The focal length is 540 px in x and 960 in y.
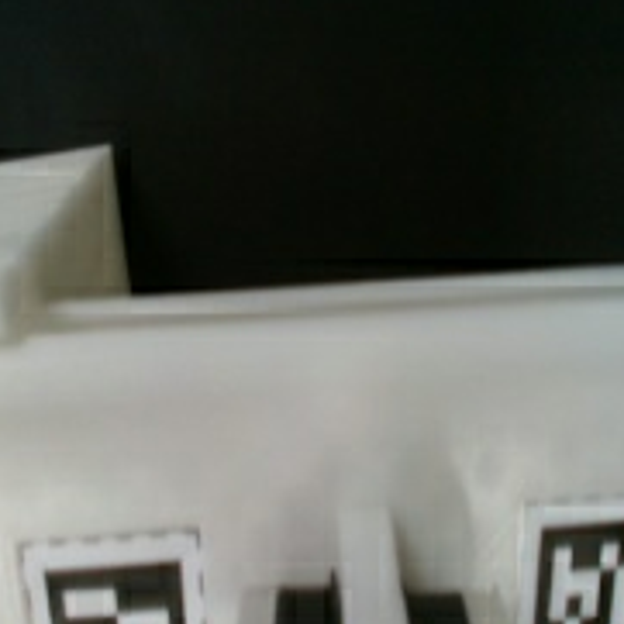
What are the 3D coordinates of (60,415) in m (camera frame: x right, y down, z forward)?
(-0.047, 0.011, 0.103)

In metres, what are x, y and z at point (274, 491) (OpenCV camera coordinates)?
(-0.007, 0.020, 0.107)

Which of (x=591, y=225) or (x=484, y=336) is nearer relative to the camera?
(x=484, y=336)

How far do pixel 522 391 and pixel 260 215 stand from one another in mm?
63

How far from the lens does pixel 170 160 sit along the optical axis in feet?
0.414

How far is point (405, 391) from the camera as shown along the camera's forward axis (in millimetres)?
103

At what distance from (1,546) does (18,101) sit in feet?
0.174

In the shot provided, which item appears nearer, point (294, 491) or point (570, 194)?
point (294, 491)

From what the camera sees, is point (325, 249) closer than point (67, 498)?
No

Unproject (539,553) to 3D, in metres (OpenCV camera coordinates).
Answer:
(0.047, 0.028, 0.112)

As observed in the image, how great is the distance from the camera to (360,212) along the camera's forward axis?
13.2cm

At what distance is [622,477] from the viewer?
109mm

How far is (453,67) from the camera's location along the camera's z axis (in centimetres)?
12.7

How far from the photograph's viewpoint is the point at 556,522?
11.0 cm

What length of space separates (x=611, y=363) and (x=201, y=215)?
8.9 centimetres

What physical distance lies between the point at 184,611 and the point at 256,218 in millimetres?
52

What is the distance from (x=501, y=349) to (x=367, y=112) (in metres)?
0.046

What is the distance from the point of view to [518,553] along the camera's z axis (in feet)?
0.365

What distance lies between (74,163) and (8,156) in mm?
17

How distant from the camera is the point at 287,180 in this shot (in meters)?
0.129

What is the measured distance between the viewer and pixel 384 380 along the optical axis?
4.05 inches
